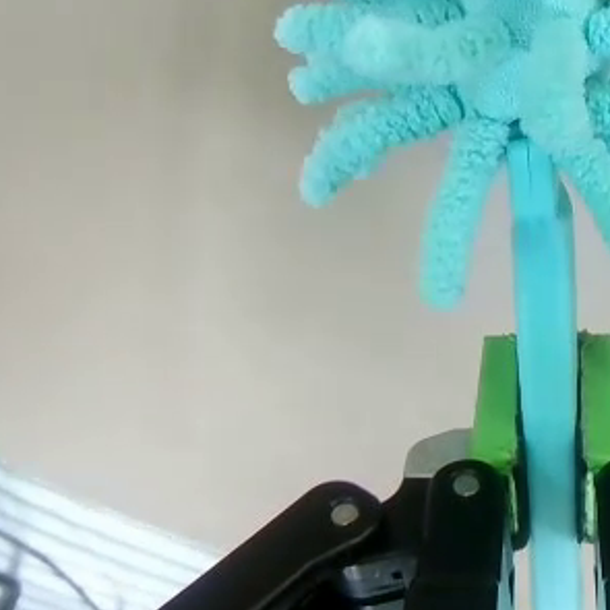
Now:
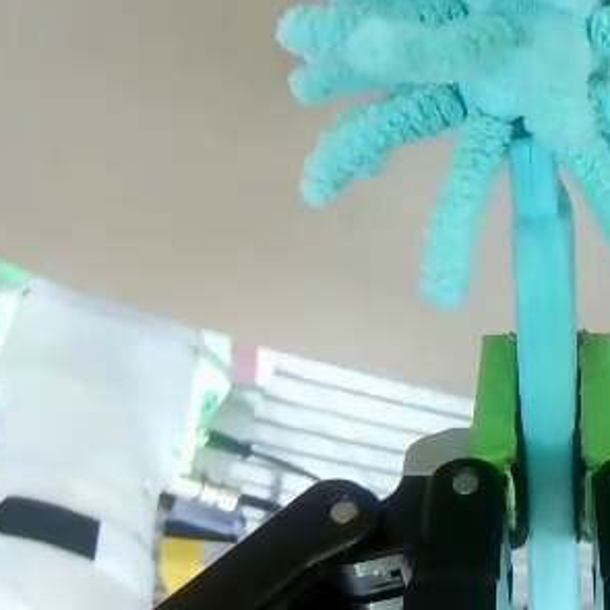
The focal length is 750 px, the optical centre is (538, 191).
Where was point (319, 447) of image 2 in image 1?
[55, 527]
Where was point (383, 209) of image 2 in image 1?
[65, 325]
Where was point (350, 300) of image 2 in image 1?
[36, 408]
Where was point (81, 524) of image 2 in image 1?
out of view
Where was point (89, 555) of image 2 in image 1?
out of view
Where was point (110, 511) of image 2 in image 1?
out of view
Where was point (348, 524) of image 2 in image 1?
on the gripper
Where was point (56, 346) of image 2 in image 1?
out of view
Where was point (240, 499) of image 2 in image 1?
out of view
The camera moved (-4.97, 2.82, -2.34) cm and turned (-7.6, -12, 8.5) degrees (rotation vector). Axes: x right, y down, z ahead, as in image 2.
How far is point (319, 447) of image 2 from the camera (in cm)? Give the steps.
Match in image 1: (55, 527)
Lens distortion: too large to triangulate
Depth by eye ≈ 57.3 cm
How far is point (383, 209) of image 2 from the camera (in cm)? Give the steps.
Match in image 1: (65, 325)
Lens distortion: too large to triangulate
Depth by eye ≈ 28.2 cm
